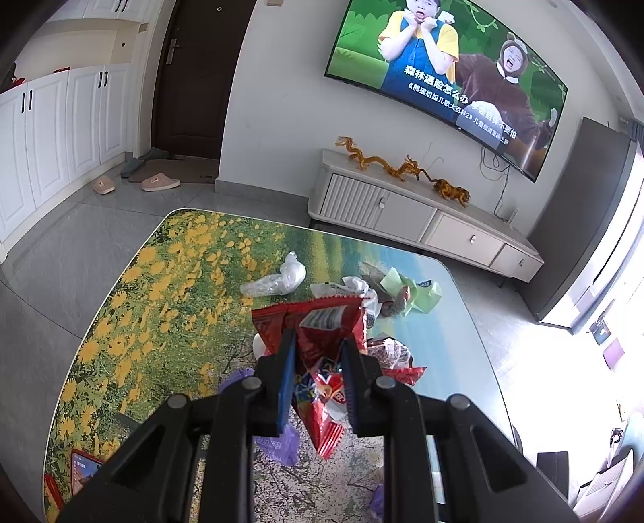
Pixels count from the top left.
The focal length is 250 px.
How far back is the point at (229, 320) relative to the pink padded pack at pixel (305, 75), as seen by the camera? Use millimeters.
I'd need a view that shows the pink padded pack, and this one doesn't.
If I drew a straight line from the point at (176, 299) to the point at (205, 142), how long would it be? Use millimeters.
Best guess: 1976 millimetres.
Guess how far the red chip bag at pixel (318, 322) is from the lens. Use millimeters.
111 millimetres from the camera.
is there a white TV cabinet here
Yep
